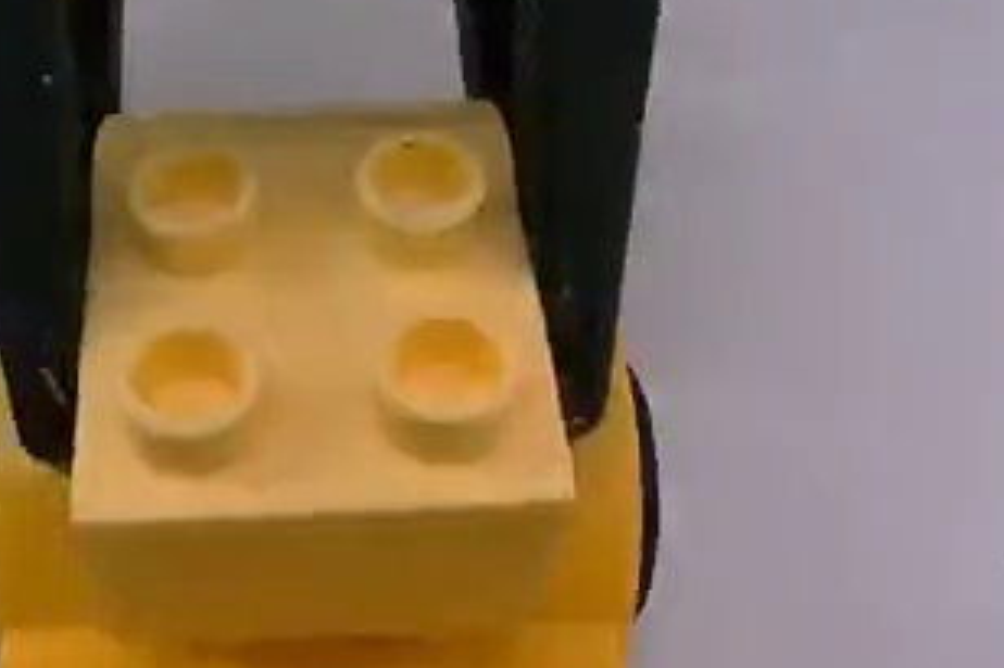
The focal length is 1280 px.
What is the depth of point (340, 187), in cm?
9.9
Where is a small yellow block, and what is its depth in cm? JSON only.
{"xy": [317, 435], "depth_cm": 8.8}
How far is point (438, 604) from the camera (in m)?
0.094
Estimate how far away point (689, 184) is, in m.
0.174
